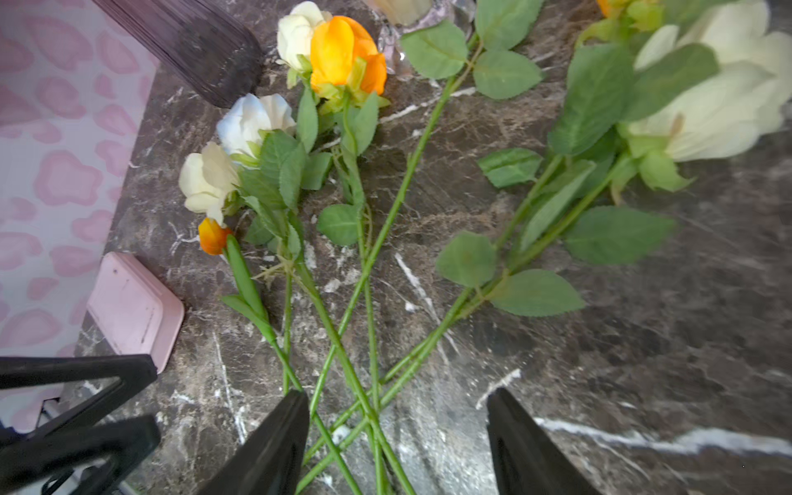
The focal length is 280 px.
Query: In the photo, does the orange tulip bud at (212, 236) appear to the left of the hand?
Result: yes
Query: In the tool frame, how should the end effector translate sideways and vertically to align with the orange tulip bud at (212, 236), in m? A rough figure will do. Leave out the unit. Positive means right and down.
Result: -0.20, 0.04
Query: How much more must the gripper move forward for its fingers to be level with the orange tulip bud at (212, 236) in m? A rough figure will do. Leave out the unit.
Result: 0.21
